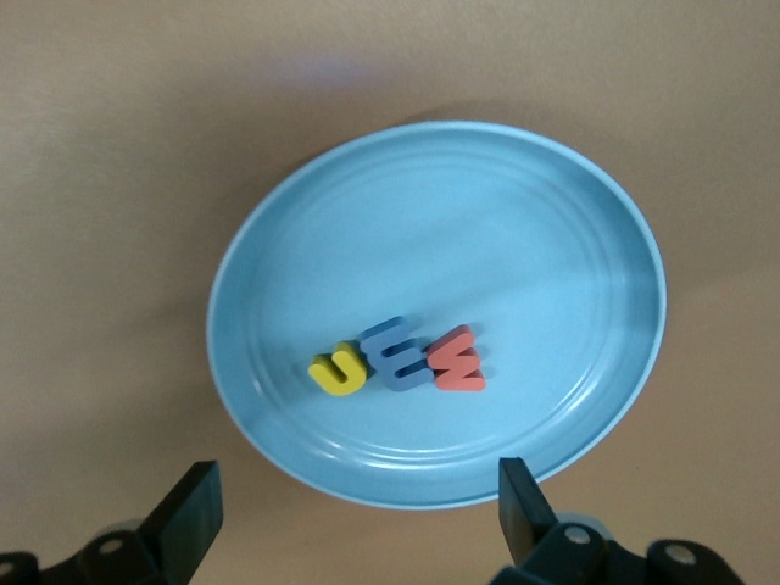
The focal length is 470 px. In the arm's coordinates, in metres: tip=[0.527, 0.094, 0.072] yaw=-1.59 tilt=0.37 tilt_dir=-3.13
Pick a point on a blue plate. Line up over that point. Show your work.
Blue plate: at (443, 224)
Going straight down, the gripper lands at: (366, 358)
Error right in the picture ≈ 0.035 m
Error up in the picture ≈ 0.063 m
Picture right, in the arm's axes = (cos(yaw), sin(yaw)) = (cos(-1.59), sin(-1.59)) = (-0.019, -1.000)
Picture up, in the arm's axes = (-sin(yaw), cos(yaw)) = (1.000, -0.019)
Move = error right * picture right + error up * picture up = 0.035 * (-0.019, -1.000) + 0.063 * (1.000, -0.019) = (0.062, -0.036) m
Goal = tip + move = (0.527, 0.094) + (0.062, -0.036) = (0.589, 0.058) m
Length of the move = sqrt(0.062^2 + (-0.036)^2) = 0.072 m
Lined up before the move (within 0.02 m)? 0.072 >= 0.02, so no
